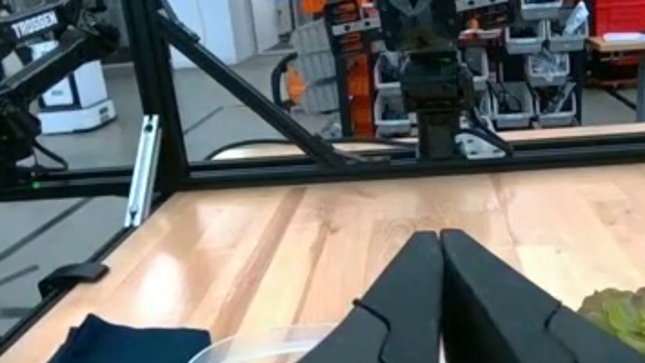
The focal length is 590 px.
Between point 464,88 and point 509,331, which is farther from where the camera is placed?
point 464,88

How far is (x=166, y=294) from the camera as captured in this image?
1.777 feet

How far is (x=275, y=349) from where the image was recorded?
0.441 meters

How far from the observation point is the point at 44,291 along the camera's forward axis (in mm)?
583

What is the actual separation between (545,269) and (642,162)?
0.287 m

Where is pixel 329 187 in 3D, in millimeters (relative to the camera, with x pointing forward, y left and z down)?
(738, -11, 7)

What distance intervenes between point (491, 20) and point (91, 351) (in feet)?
1.585

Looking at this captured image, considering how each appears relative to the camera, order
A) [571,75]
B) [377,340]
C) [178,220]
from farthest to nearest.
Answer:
[571,75], [178,220], [377,340]

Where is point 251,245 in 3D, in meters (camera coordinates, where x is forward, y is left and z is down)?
(0.613, 0.071, 0.065)

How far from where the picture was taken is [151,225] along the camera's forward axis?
2.288 ft

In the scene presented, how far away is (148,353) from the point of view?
0.447 meters

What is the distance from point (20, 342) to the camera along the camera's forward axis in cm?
50.1

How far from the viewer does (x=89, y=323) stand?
1.548 feet

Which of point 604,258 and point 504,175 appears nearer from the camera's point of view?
point 604,258

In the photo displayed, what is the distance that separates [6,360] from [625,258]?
1.676 ft

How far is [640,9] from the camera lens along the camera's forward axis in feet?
6.440

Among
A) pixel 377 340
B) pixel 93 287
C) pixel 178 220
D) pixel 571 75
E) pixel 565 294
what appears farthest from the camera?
pixel 571 75

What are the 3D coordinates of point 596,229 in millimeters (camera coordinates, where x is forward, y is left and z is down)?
(544, -265, 47)

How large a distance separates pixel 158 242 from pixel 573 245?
16.75 inches

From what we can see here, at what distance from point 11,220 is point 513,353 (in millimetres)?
3155

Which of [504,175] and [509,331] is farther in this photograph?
[504,175]

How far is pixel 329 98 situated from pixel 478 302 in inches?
94.54

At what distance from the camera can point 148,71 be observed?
74.7cm
